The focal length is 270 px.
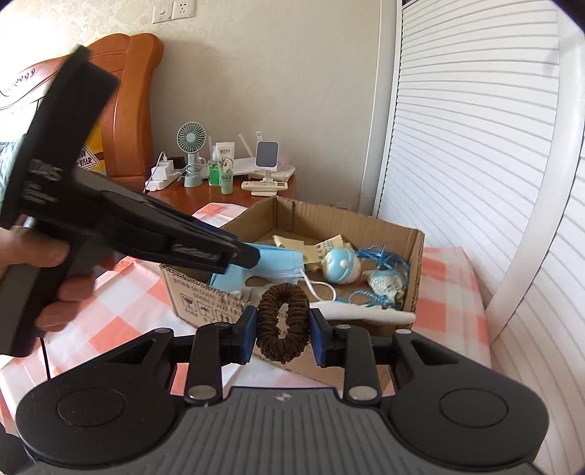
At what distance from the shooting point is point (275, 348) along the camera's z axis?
12.5 cm

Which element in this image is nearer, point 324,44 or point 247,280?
point 247,280

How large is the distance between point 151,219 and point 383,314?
0.18 m

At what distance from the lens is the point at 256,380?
248mm

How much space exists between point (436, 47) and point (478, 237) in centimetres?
49.8

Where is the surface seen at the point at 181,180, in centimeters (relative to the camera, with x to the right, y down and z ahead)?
(-35.5, -25.0, 89.0)

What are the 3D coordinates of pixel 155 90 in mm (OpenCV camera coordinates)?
(-491, -622, 831)

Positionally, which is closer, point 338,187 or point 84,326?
point 84,326

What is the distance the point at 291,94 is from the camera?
86.0 centimetres

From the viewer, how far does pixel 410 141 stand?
70.7cm

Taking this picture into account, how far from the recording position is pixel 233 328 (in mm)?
103

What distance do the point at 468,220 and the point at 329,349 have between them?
1.649ft

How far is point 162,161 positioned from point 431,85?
852 mm

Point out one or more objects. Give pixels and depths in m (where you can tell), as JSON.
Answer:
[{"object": "brown scrunchie", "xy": [282, 325]}, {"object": "mask", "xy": [278, 263], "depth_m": 0.329}, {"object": "pink-checked tablecloth", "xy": [450, 292], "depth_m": 0.352}, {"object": "box", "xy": [419, 255], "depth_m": 0.305}, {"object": "small fan", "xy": [191, 146], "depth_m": 0.788}]

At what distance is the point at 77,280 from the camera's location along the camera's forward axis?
0.12m

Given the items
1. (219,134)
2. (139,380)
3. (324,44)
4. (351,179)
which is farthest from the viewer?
(351,179)

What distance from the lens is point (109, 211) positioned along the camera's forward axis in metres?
0.10

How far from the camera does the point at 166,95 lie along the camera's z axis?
0.85m
